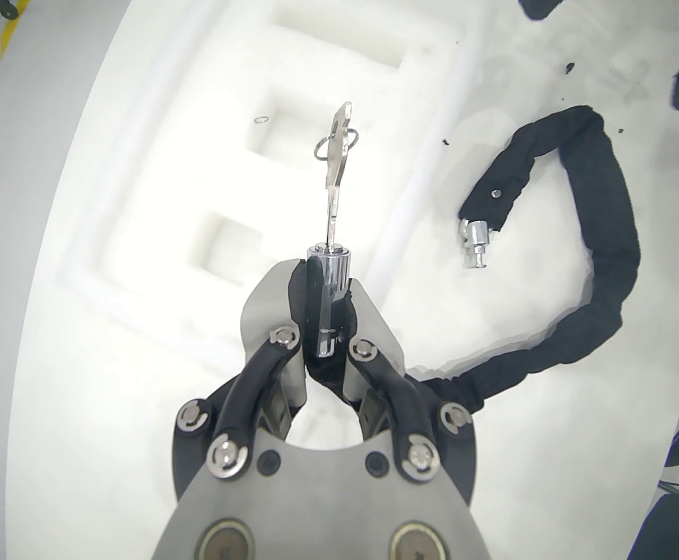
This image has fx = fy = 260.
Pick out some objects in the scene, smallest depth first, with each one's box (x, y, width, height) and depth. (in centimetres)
- silver key: [314, 101, 44, 152]; 10.0 cm
- white foam tray: [62, 0, 403, 372]; 16.7 cm

